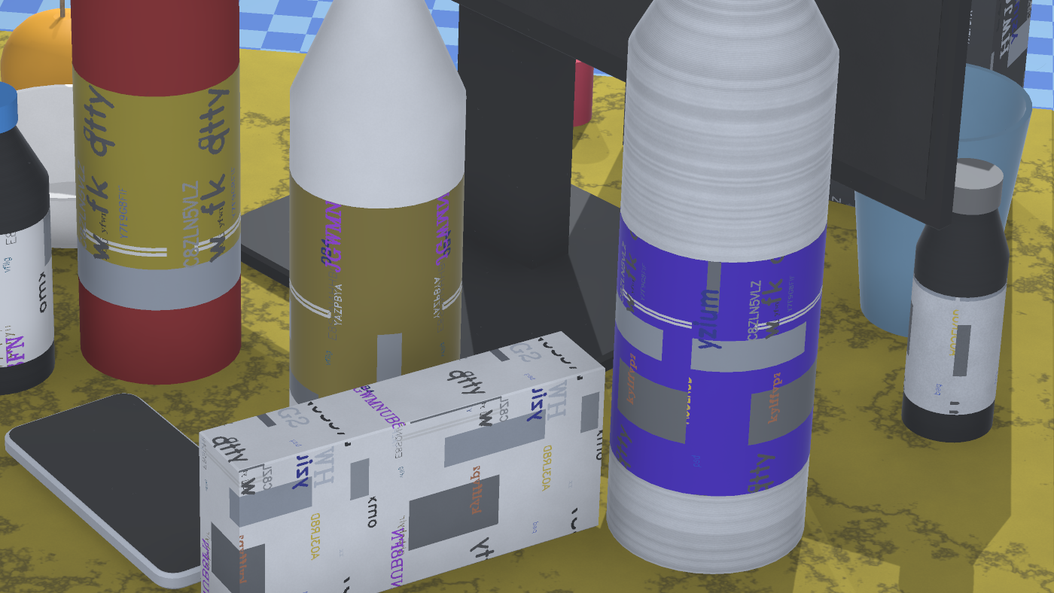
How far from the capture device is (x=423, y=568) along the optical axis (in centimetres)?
175.7

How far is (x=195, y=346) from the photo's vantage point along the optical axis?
189.1 cm

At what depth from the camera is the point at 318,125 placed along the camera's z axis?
172.7 centimetres

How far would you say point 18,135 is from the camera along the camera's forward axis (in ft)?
6.056

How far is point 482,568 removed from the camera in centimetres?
176.9

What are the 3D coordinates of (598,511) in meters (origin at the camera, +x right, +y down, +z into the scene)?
(0.031, 0.095, 1.797)

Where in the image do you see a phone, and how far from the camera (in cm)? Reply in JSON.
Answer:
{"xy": [123, 480], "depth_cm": 180.7}

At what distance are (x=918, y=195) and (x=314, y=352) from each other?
27.2 centimetres

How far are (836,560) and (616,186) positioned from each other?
35.5 cm

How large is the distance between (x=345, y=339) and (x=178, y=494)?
0.105 metres

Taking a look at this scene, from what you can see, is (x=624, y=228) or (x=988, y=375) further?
(x=988, y=375)

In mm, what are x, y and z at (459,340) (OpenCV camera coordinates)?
(-30, 20, 1807)

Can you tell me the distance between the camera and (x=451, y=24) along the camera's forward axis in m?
3.763

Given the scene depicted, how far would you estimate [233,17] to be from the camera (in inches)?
72.09

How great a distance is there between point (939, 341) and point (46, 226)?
1.345 feet

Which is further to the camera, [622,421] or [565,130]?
[565,130]

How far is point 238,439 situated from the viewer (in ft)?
5.577
